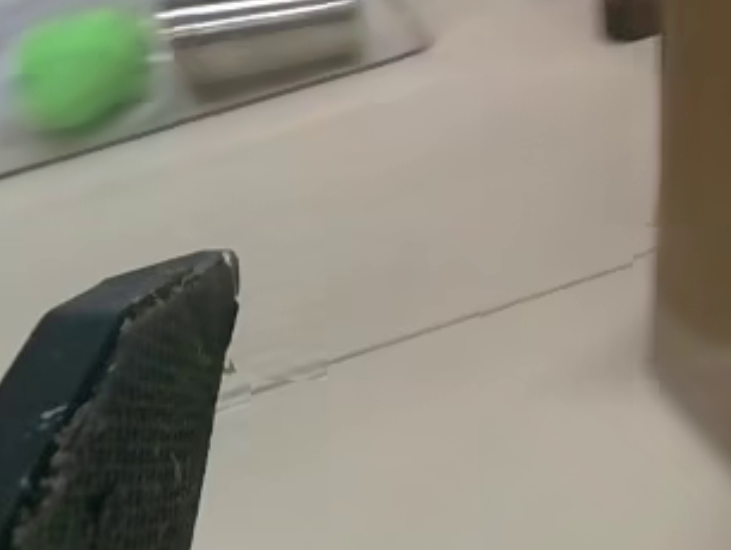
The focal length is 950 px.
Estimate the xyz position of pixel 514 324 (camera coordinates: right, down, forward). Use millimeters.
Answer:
(46, 15, 286)

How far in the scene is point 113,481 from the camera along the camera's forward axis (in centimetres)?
7.4

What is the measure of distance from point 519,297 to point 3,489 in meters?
0.241

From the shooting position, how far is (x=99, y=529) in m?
0.072

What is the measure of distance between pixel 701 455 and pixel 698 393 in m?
0.016

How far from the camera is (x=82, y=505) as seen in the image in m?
0.070

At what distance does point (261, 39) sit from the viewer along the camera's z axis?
452 millimetres

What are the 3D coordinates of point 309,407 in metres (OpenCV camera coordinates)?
(-0.015, 0.038, 0.278)

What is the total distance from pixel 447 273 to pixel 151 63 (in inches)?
8.74

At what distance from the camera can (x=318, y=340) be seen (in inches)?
11.90

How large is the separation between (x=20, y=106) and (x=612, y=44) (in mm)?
283

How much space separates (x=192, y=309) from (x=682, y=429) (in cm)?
17.7

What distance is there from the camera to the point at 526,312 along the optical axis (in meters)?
0.289

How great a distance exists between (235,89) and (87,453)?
16.11 inches

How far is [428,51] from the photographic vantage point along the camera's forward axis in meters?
0.456

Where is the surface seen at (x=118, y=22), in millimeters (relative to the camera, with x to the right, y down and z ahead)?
(-117, -121, 460)

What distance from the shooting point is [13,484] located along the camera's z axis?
0.065 m

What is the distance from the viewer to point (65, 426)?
0.069 metres
